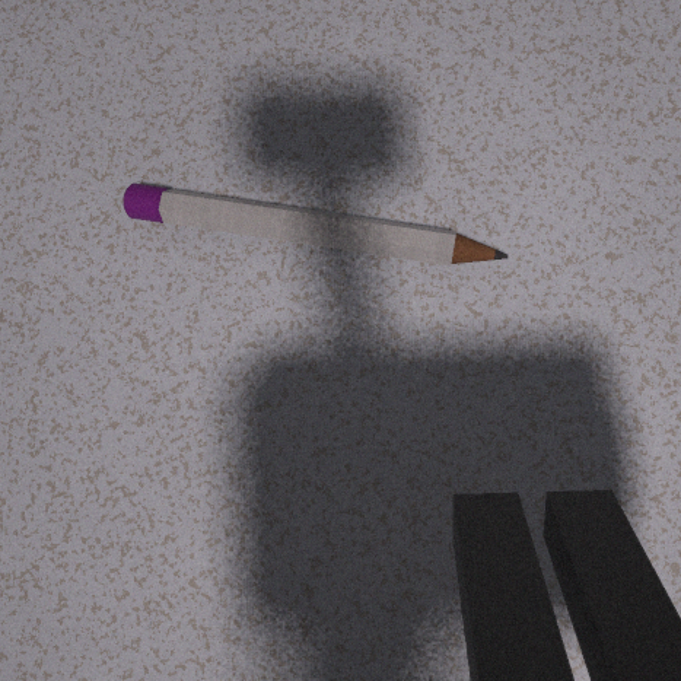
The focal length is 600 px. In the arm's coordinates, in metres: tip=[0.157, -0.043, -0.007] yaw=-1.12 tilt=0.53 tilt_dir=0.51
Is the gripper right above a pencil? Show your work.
Pencil: at (304, 226)
Where the gripper would land: (498, 482)
Offset right in the image: about -0.051 m
Offset up in the image: about 0.072 m
Image right, in the arm's axes = (cos(yaw), sin(yaw)) = (cos(-1.12), sin(-1.12)) = (0.436, -0.900)
Image up, in the arm's axes = (-sin(yaw), cos(yaw)) = (0.900, 0.436)
Move = offset right * image right + offset up * image up = -0.051 * (0.436, -0.900) + 0.072 * (0.900, 0.436) = (0.043, 0.077) m
Target = tip + move = (0.157, -0.043) + (0.043, 0.077) = (0.200, 0.034) m
Distance to move = sqrt(0.043^2 + 0.077^2) = 0.088 m
Lined up (within 0.02 m)? 0.088 >= 0.02, so no
